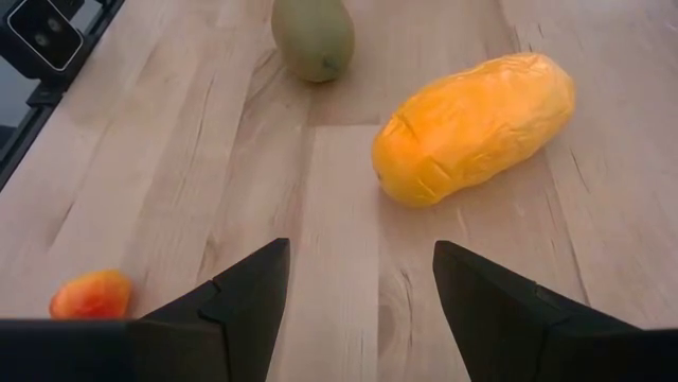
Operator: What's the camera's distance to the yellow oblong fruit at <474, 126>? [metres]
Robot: About 0.146 m.
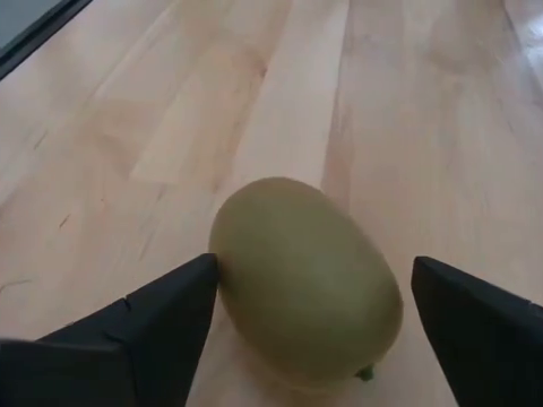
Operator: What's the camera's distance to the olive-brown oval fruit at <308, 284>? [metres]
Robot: About 0.093 m.
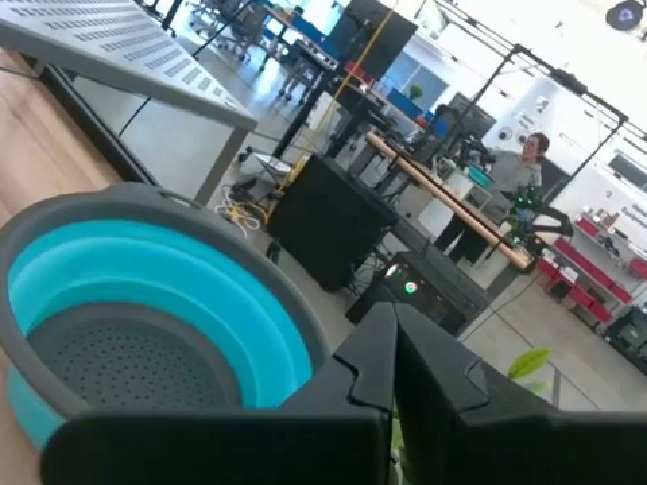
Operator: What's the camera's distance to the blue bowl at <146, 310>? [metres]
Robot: About 0.325 m.
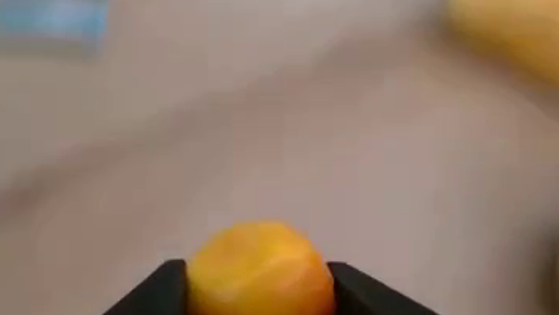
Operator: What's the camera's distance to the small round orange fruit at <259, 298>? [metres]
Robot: About 0.086 m.
